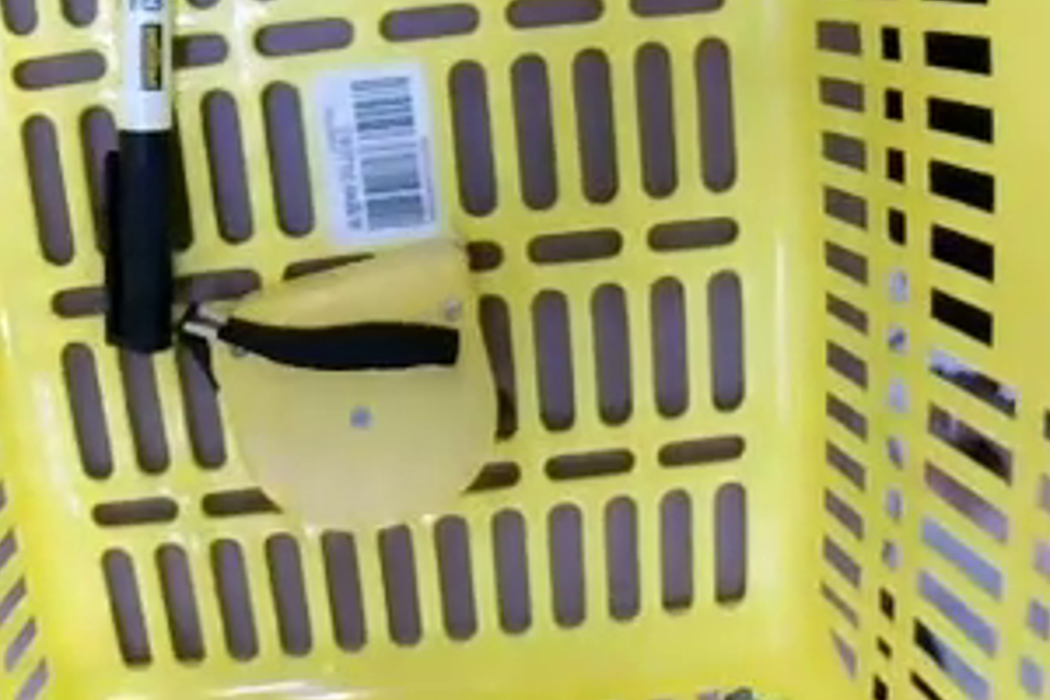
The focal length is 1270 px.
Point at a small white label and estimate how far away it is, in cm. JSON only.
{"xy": [376, 138], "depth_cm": 27.6}
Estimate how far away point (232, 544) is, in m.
0.309
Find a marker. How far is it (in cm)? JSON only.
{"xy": [145, 183], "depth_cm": 26.6}
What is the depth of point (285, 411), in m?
0.273
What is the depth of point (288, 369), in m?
0.269
